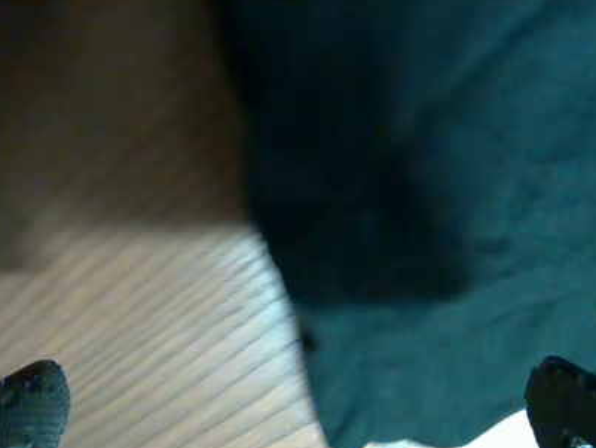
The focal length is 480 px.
Image-frame vertical shift to point the gripper at the dark fabric located at [509, 94]:
up
lateral move to align with the dark fabric located at [509, 94] (millimeters; count right as positive):
47
end effector to the dark fabric located at [509, 94] axial (millimeters):
38
